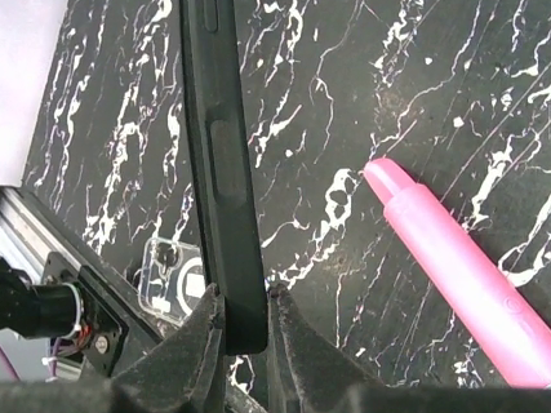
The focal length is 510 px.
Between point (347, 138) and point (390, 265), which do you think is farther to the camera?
point (347, 138)

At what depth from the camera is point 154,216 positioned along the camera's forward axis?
0.522 metres

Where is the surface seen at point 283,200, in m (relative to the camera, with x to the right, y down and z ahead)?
(0.006, -0.004, 0.411)

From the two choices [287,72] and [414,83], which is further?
[287,72]

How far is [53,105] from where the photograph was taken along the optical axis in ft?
2.294

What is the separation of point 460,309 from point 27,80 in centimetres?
71.0

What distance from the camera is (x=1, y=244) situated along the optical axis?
2.548 ft

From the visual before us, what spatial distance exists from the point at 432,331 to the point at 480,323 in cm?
5.2

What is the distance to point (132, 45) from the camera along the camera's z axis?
22.87 inches

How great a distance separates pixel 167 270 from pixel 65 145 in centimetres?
28.2

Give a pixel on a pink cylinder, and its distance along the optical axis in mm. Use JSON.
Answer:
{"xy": [474, 288], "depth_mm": 276}

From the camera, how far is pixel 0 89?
2.397ft

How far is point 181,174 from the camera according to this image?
0.499m

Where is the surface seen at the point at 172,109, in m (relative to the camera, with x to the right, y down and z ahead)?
(-0.106, -0.100, 0.519)

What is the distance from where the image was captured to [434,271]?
0.294 meters

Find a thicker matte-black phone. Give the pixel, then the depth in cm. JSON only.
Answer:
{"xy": [222, 146], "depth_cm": 12.7}

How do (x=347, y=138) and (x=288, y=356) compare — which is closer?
(x=288, y=356)

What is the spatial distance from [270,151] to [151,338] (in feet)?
0.770

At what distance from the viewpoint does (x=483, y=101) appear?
316 millimetres
